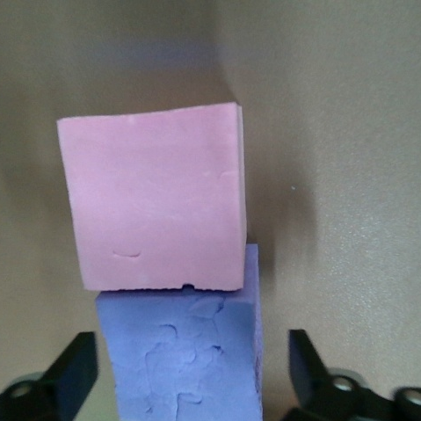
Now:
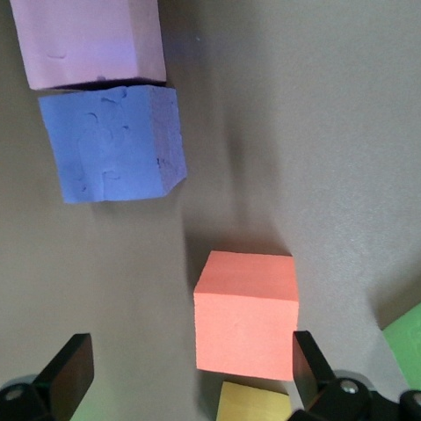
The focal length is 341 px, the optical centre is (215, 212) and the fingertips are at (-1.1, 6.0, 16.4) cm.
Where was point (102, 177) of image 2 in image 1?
[176, 400]
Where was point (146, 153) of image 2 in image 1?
[242, 380]
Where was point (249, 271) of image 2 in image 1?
out of view
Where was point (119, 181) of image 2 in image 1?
[201, 406]
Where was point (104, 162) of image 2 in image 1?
[181, 382]
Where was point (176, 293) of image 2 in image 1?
out of view
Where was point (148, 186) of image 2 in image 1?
[241, 417]
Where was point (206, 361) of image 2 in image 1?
out of view
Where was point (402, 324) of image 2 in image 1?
out of view
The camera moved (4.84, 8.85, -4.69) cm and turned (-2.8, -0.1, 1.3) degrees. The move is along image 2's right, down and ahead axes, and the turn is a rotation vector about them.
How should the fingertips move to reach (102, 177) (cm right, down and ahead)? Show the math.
Same point in image 1: (176, 400)
Lens distortion: small
With the camera's turn undone = (176, 400) rotated by (2.8, 0.1, -1.3) degrees = (182, 380)
Disparity in y = 380 - 177 = 203 px
Pixels from centre = 380 - 212 = 168 px
Depth = (focal length × move down - pixels from centre × move ahead) / disparity = (341 × 8.85 - 168 × (-4.69)) / 203 = (3017.85 - (-787.92)) / 203 = 3805.77 / 203 = 18.7 cm
Right of the camera = (x - centre x) × depth / focal length = (102 - 215) × 18.7 / 341 = -6.2 cm
Down from the camera = (y - centre y) × depth / focal length = (177 - 212) × 18.7 / 341 = -1.9 cm
From the fingertips = (right, down, depth) - fingertips = (-6.2, -1.9, 18.7) - (-1.1, 6.0, 16.4) = (-5.1, -7.9, 2.3) cm
Is that point where the fingertips would close? no
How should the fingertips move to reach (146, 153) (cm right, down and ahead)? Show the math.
Same point in image 1: (242, 380)
Lens distortion: small
With the camera's turn undone = (242, 380) rotated by (2.8, 0.1, -1.3) degrees = (246, 359)
Disparity in y = 359 - 153 = 206 px
Pixels from centre = 359 - 212 = 147 px
Depth = (focal length × move down - pixels from centre × move ahead) / disparity = (341 × 8.85 - 147 × (-4.69)) / 206 = (3017.85 - (-689.43)) / 206 = 3707.28 / 206 = 18.0 cm
Right of the camera = (x - centre x) × depth / focal length = (146 - 215) × 18.0 / 341 = -3.6 cm
Down from the camera = (y - centre y) × depth / focal length = (153 - 212) × 18.0 / 341 = -3.1 cm
From the fingertips = (right, down, depth) - fingertips = (-3.6, -3.1, 18.0) - (-1.1, 6.0, 16.4) = (-2.5, -9.1, 1.6) cm
Is that point where the fingertips would close? no
